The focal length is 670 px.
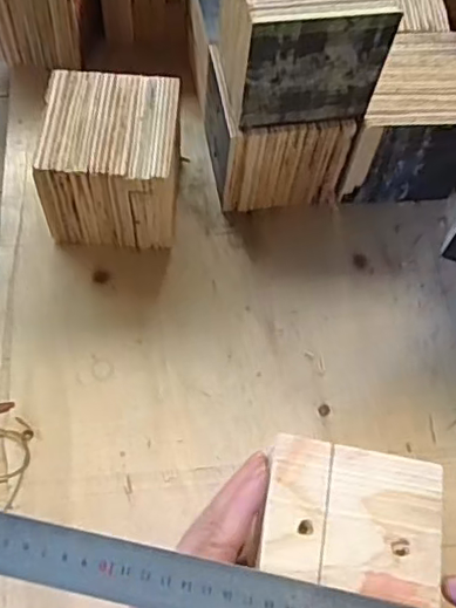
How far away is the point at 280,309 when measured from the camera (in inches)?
19.56

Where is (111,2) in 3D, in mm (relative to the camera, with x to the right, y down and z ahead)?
(-102, -264, 577)

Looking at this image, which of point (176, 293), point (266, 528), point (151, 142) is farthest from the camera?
point (176, 293)

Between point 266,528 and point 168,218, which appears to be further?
point 168,218

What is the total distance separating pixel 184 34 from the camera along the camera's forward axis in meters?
0.594

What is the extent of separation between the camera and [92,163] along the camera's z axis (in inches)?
17.18

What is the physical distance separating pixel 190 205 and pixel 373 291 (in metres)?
0.158

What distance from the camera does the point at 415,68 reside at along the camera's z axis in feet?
1.611

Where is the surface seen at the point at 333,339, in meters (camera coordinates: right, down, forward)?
(0.075, 0.025, 0.487)

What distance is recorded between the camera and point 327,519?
343 millimetres

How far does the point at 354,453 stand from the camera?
0.360 metres

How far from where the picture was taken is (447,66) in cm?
49.7

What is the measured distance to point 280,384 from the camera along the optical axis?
1.540 ft

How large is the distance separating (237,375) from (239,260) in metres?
0.094

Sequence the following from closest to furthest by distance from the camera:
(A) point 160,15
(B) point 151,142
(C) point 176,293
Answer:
(B) point 151,142, (C) point 176,293, (A) point 160,15

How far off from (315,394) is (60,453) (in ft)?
0.582

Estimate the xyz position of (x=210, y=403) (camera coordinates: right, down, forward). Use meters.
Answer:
(-0.013, 0.068, 0.461)

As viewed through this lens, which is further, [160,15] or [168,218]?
[160,15]

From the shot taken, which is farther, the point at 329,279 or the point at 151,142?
the point at 329,279

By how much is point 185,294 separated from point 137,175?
0.338ft

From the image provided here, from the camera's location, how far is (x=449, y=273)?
0.515 metres

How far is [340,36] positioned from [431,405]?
0.822ft
